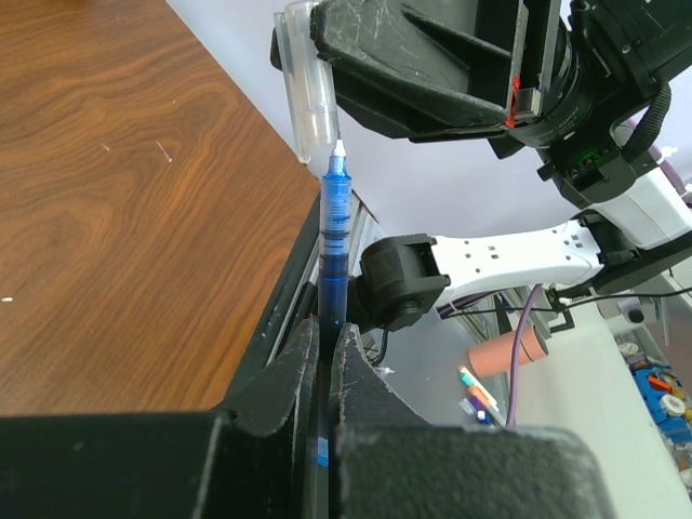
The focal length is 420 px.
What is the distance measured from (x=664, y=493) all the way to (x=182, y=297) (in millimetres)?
2407

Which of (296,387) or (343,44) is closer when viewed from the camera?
(296,387)

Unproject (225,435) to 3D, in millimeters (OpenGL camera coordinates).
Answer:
(-11, -15, -37)

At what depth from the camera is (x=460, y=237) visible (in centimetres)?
76.4

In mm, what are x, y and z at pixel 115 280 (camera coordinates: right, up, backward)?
(-180, -13, -317)

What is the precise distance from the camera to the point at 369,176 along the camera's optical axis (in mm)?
718

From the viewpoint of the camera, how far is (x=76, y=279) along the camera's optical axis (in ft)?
0.963

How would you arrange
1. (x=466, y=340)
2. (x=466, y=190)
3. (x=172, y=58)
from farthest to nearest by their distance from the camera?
1. (x=466, y=340)
2. (x=466, y=190)
3. (x=172, y=58)

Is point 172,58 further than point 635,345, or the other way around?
point 635,345

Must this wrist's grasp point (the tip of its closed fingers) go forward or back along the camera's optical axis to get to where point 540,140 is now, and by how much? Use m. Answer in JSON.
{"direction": "forward", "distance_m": 0.106}

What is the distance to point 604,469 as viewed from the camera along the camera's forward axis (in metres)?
2.079

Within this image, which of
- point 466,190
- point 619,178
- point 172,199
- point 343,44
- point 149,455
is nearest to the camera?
point 149,455

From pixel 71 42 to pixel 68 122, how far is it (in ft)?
0.324

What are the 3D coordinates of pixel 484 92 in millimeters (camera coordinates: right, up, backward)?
(49, 63, -155)

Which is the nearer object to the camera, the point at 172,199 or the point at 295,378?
the point at 295,378

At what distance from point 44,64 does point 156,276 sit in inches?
8.00

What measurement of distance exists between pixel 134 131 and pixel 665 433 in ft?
8.703

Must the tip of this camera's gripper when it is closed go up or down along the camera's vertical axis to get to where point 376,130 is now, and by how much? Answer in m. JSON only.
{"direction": "up", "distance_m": 0.084}

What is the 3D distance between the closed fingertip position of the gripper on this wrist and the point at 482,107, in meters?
0.096

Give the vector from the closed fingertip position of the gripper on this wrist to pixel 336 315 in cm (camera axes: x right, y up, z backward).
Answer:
(0.3, 0.7, 1.1)

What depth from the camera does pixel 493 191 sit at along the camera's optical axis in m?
0.702

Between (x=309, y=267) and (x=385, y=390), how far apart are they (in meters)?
0.458

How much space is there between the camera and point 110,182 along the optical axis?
0.353m

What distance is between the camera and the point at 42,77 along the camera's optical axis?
34.4 cm

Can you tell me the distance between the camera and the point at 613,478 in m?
2.032

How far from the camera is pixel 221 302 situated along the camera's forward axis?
1.291 ft

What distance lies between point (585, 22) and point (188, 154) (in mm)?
376
